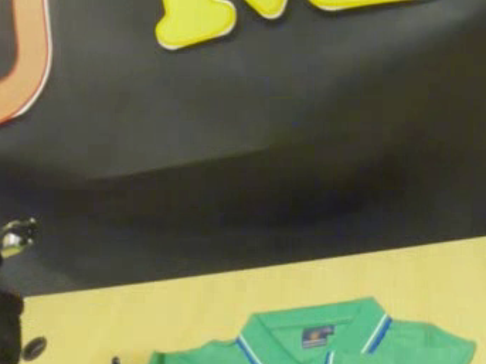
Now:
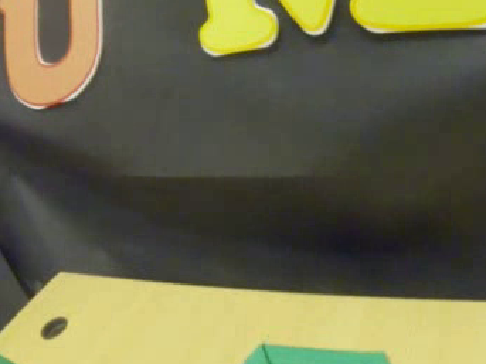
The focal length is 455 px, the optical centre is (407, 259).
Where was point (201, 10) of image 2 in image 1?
[157, 8]
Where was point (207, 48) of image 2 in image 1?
[164, 43]
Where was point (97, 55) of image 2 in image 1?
[46, 66]
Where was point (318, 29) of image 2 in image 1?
[275, 12]
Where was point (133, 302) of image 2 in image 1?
[109, 304]
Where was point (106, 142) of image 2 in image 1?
[61, 150]
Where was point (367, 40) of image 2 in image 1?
[321, 18]
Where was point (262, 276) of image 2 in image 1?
[230, 260]
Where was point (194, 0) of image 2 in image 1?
[150, 0]
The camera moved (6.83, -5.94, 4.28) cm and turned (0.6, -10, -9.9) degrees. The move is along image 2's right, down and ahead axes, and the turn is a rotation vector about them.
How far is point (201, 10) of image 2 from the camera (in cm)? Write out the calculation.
Match in image 1: (157, 8)
Lens distortion: too large to triangulate
Depth by eye ≈ 40.0 cm
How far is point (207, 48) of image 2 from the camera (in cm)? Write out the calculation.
Match in image 1: (164, 43)
Lens distortion: too large to triangulate
Depth by eye ≈ 43.0 cm
